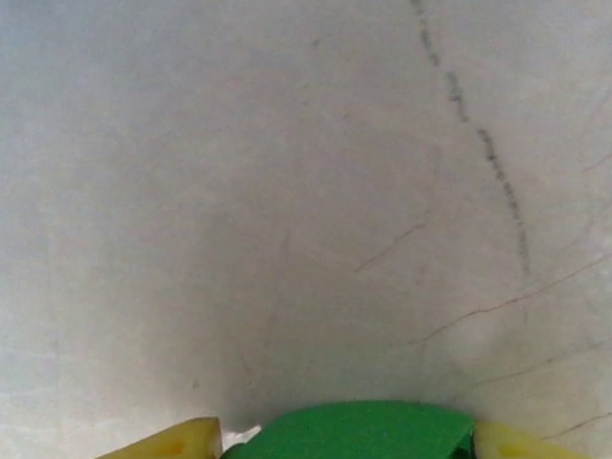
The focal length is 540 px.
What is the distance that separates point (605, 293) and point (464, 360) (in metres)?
0.024

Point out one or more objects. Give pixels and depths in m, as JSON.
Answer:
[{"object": "table", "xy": [312, 122], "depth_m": 0.076}]

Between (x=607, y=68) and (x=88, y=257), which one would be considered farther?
(x=88, y=257)

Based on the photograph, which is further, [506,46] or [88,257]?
[88,257]

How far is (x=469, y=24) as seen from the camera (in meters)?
0.068

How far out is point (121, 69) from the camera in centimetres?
7.7

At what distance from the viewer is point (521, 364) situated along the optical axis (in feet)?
0.274

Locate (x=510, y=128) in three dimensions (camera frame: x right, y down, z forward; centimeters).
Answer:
(2.7, -1.4, 7.1)

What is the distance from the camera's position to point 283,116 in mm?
76

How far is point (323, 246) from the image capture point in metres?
0.082

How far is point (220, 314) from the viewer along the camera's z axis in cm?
8.9

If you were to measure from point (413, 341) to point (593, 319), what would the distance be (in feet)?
0.090

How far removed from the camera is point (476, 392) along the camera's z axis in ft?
0.285

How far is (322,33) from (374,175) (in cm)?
2.0

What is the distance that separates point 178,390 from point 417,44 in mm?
70

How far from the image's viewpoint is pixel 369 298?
3.30 inches

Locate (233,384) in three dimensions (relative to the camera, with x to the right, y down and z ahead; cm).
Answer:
(-1.3, 2.7, 9.4)
